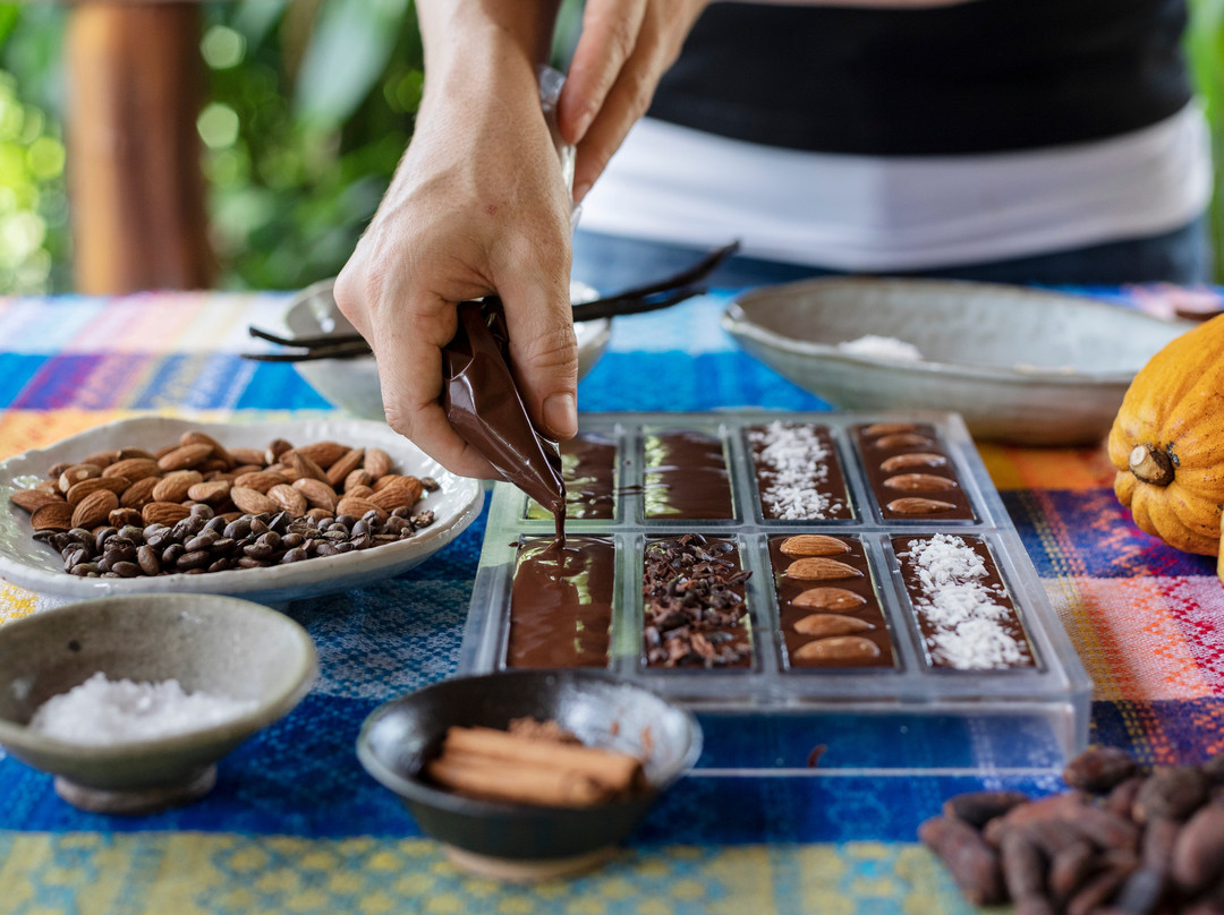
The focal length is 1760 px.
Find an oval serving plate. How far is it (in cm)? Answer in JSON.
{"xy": [958, 348], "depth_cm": 79.3}
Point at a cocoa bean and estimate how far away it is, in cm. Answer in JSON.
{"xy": [965, 858], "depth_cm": 45.2}
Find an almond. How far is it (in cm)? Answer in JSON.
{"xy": [821, 569], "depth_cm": 55.4}
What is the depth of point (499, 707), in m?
0.481
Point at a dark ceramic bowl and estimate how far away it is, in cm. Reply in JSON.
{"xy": [538, 700], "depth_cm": 48.2}
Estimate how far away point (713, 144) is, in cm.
90.5
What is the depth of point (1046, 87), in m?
0.882
